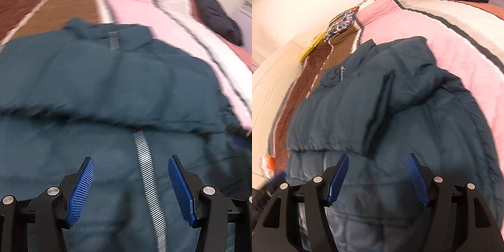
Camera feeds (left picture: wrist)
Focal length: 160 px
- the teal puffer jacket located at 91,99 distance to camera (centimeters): 22.4
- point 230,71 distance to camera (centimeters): 51.8
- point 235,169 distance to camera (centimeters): 23.1
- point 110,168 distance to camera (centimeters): 18.6
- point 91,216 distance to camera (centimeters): 14.7
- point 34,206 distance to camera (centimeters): 6.8
